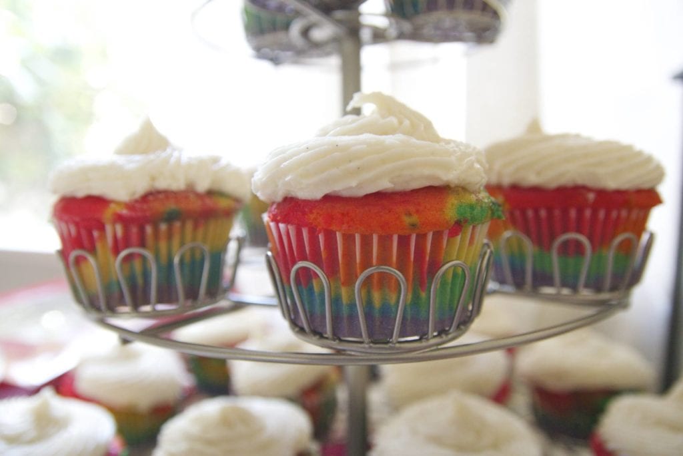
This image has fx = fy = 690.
* **farther one between the blurred cupcake on lower tier @ (579, 379) and the white frosting swirl @ (369, 158):** the blurred cupcake on lower tier
* **depth to the blurred cupcake in background @ (146, 221):** 0.25 m
* **lens-to-cupcake @ (377, 221) distance:** 0.20 m
* **farther target (point (367, 336), point (47, 301)):** point (47, 301)
